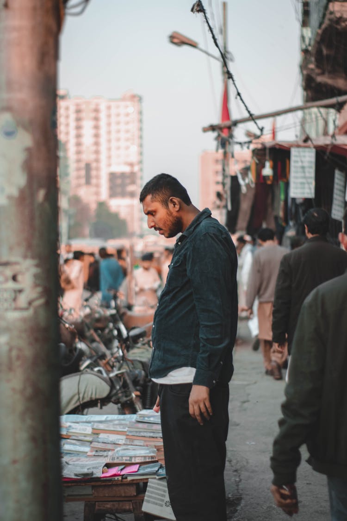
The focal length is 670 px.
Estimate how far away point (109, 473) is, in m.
3.895
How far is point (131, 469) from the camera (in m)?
3.938
